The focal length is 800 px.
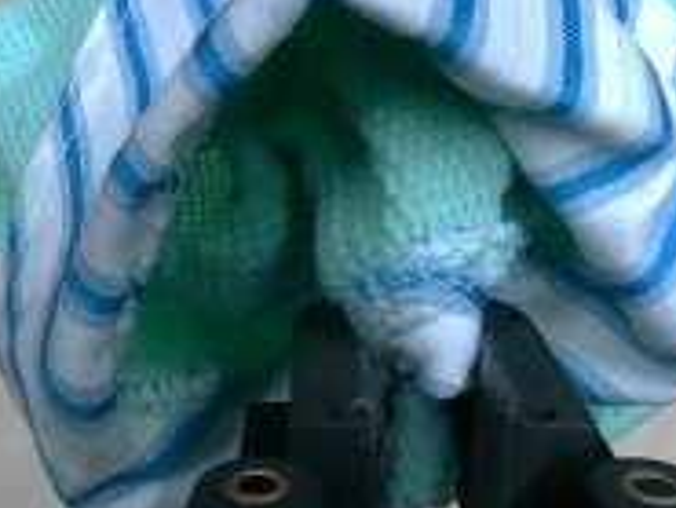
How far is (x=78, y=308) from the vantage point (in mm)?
86

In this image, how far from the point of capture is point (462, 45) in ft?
0.24

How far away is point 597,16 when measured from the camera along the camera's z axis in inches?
3.14

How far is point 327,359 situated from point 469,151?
0.03 meters

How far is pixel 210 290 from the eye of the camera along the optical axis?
4.30 inches

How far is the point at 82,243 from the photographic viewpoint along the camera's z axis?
0.270ft

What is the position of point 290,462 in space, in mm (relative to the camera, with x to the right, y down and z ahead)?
(-4, 20, 73)

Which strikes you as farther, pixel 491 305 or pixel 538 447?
pixel 491 305

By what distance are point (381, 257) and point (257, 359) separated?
0.119 feet

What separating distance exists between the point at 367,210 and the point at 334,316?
0.048 ft

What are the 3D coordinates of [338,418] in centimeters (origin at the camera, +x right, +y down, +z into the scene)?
(0.0, 1.6, 7.8)

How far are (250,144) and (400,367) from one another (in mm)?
33

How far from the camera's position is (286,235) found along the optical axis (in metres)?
0.11

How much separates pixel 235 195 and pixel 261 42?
0.104ft

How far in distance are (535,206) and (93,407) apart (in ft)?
0.19

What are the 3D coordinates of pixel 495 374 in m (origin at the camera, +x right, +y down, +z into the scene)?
(0.017, 0.013, 0.085)

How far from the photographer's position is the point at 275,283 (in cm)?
11.0

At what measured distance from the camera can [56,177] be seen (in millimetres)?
84

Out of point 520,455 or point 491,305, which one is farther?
point 491,305

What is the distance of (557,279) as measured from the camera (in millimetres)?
99
